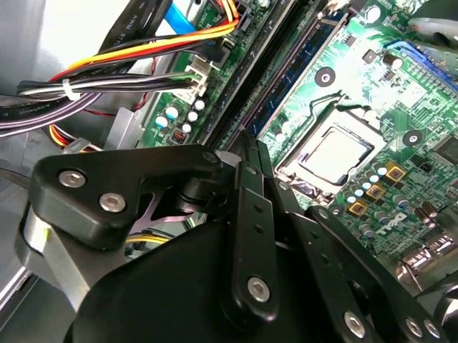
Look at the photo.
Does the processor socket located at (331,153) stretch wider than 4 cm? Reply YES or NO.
YES
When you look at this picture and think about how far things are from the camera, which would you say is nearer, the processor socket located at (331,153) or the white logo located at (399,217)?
the processor socket
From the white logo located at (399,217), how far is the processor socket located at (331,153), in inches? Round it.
4 in
